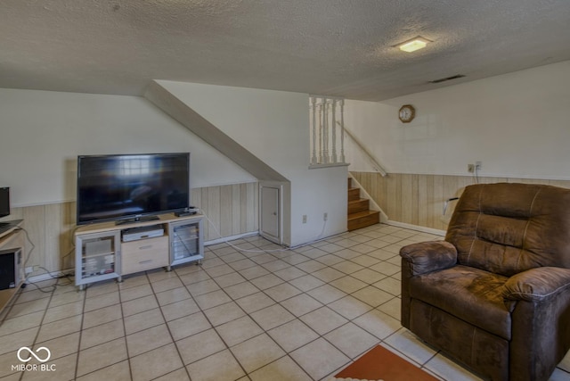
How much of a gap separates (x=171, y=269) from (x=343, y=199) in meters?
2.77

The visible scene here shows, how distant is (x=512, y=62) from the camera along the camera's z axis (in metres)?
3.09

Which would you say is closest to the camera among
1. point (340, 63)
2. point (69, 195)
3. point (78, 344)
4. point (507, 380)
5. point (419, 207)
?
point (507, 380)

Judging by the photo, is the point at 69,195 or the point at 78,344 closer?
the point at 78,344

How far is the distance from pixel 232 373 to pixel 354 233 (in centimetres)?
336

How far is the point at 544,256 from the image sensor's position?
1.91m

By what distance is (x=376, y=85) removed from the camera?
3.79m

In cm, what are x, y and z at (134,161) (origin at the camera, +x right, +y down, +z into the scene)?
(-170, -32, 328)

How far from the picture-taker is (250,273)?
3.32m

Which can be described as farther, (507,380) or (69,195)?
(69,195)

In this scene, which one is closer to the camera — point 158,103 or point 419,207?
point 158,103

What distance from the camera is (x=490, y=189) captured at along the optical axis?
2395mm

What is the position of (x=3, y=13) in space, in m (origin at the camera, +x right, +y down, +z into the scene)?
(-1.53, -0.96, 1.57)

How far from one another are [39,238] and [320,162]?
3655mm

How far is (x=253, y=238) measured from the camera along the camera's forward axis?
4.64 metres

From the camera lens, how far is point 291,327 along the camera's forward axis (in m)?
2.28

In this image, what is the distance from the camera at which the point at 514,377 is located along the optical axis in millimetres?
1562

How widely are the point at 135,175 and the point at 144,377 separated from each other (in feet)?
7.12

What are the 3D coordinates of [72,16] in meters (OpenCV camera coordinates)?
(-1.20, -0.98, 1.64)

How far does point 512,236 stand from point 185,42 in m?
2.76

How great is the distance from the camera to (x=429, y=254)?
2.10 m

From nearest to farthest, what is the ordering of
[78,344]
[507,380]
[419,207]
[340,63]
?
[507,380]
[78,344]
[340,63]
[419,207]

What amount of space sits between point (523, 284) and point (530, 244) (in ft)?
2.10
